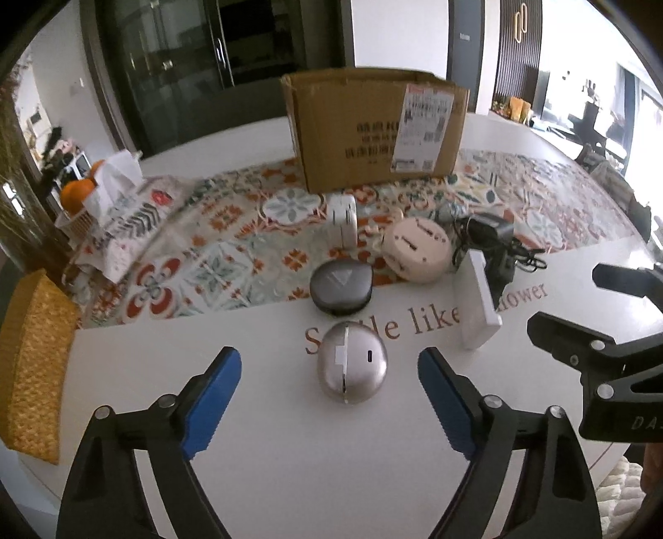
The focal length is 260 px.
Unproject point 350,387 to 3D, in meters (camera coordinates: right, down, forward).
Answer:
(0.015, 0.072, 0.163)

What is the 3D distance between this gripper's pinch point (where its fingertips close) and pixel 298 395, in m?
0.083

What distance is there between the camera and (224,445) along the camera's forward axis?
0.163 m

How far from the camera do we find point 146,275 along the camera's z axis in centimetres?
27.8

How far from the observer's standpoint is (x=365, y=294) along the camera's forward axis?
0.211 m

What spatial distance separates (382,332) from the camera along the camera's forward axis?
21.3 centimetres

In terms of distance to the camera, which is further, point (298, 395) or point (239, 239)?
point (239, 239)

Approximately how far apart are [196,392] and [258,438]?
0.408 feet

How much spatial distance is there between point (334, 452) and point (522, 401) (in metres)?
0.169

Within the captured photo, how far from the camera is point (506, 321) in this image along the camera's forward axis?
0.674 feet

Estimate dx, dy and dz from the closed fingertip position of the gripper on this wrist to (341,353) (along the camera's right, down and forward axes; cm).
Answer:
(0.9, 1.6, 4.4)

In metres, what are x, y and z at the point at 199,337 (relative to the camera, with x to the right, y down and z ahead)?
(-0.126, 0.054, 0.222)

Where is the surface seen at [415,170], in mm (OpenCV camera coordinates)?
(127, -163, 332)

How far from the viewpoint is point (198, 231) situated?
0.317m

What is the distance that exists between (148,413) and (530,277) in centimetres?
34.7

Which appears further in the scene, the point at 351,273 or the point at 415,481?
the point at 351,273

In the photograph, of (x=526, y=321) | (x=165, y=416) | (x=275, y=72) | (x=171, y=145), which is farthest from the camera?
(x=275, y=72)

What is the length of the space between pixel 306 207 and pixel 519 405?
0.328 metres

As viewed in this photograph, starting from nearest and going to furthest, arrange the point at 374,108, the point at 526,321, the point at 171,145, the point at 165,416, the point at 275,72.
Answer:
1. the point at 165,416
2. the point at 526,321
3. the point at 374,108
4. the point at 171,145
5. the point at 275,72

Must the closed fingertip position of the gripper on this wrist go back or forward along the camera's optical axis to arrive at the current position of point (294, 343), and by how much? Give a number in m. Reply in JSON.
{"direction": "forward", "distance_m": 0.084}

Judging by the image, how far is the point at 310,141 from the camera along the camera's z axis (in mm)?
270

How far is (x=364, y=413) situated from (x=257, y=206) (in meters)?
0.284

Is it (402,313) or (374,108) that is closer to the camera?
(402,313)

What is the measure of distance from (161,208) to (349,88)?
1.000ft

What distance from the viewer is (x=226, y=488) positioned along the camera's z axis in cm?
14.0

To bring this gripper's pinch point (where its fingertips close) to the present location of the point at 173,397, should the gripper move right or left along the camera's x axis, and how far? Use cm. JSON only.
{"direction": "left", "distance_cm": 5.4}

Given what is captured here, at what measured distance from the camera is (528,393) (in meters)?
0.161
